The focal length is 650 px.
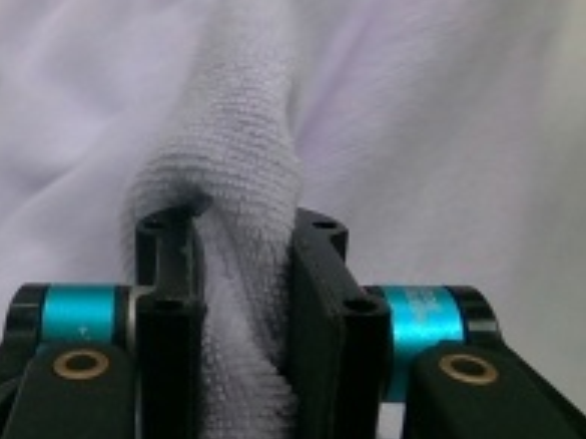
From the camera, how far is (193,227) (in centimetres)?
10.2

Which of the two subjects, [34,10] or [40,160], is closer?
[40,160]

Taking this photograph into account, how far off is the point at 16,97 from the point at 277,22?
0.635 feet

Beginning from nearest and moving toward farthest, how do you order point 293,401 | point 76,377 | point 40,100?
point 76,377 < point 293,401 < point 40,100

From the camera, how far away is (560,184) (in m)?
0.306

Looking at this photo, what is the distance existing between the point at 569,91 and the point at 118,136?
0.721 ft

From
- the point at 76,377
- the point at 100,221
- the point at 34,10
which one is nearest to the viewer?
the point at 76,377

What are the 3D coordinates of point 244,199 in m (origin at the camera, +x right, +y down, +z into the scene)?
(-0.007, -0.003, 0.099)

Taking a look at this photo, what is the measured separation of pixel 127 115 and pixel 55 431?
0.242m

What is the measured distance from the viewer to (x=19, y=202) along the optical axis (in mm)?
247

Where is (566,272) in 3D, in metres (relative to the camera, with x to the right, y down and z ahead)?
(0.105, 0.021, 0.277)

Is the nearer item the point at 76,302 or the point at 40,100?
the point at 76,302

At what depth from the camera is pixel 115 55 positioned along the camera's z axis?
309 millimetres

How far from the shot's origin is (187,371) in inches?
3.18

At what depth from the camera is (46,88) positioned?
287 mm

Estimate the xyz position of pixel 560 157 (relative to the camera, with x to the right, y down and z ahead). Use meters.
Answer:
(0.116, -0.027, 0.317)

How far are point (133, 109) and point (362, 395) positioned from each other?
233 millimetres

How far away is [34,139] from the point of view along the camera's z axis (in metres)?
0.268

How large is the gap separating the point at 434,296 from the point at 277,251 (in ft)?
0.074

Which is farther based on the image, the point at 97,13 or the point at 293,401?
the point at 97,13

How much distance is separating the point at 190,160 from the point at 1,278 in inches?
6.17

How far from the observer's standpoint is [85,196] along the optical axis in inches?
10.04

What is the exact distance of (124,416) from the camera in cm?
6.1
